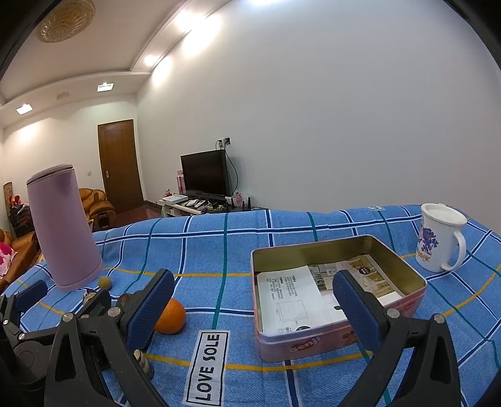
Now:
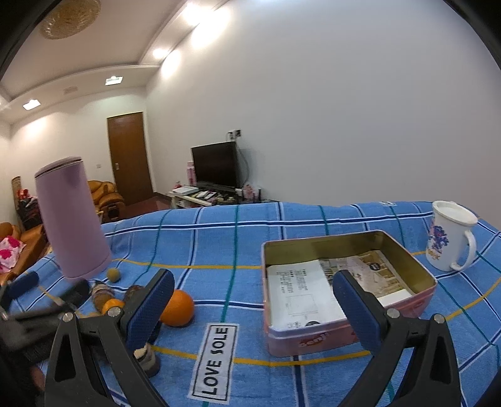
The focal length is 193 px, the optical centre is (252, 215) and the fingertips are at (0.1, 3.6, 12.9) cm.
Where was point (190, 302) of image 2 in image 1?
[181, 310]
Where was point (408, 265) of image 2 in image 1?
[398, 267]
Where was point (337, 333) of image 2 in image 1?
[328, 337]
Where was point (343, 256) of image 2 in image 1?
[333, 261]
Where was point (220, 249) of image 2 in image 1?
[210, 257]
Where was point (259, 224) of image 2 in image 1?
[248, 232]
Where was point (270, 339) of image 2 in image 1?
[261, 345]
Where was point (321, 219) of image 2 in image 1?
[309, 226]
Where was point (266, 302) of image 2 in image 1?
[256, 308]
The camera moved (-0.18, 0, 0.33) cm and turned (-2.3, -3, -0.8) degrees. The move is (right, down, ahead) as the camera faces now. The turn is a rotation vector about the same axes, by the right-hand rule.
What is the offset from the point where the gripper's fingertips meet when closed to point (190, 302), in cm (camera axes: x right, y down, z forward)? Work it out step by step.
Same point in image 1: (181, 310)
Lens distortion: too large to triangulate
Depth by eye ≈ 19.3 cm
Right of the camera ≈ -7.0 cm
Down from the camera ≈ 9.8 cm
From the fingertips = (right, down, depth) - fingertips = (-7.0, 9.8, 19.3) - (0.1, 3.6, 12.9) = (-7.1, 6.2, 6.4) cm
Between the fingers? no
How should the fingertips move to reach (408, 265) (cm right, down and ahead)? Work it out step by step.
Same point in image 1: (398, 267)
Lens distortion: too large to triangulate
Depth by eye ≈ 18.9 cm
Right of the camera ≈ 21.0 cm
Down from the camera ≈ 6.6 cm
From the fingertips = (right, down, depth) - fingertips = (21.0, 6.6, 18.9) - (0.1, 3.6, 12.9) = (20.9, 3.0, 6.0) cm
Between the fingers? no
